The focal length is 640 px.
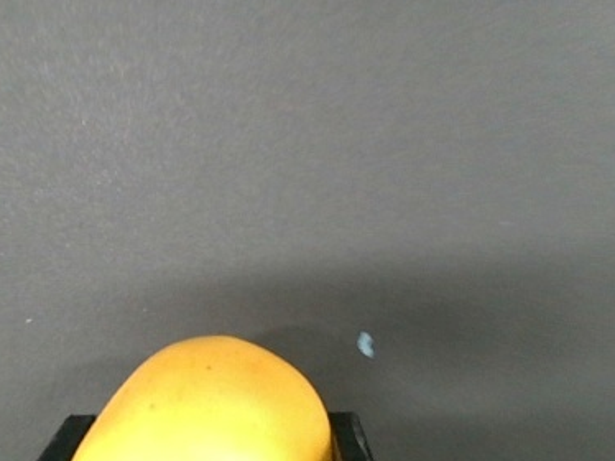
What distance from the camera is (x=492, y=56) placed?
0.19m

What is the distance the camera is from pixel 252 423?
0.13m

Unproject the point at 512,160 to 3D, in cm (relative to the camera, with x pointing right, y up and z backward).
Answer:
(5.9, 2.0, -19.0)

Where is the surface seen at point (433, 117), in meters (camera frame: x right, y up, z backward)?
(0.036, 0.032, -0.187)

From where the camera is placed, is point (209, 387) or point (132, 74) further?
point (132, 74)

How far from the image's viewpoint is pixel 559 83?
0.628ft

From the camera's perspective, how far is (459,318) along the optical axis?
0.616 ft

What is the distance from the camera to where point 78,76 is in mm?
177

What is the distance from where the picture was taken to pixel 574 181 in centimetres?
19.2

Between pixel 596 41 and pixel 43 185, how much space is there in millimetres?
165

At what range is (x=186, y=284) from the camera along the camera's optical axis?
180mm

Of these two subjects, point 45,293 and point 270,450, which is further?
point 45,293

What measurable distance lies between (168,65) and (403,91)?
0.07m

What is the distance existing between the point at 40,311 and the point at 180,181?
0.178 feet

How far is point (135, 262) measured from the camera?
17.8 cm

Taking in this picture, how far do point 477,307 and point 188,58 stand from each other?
4.32 inches
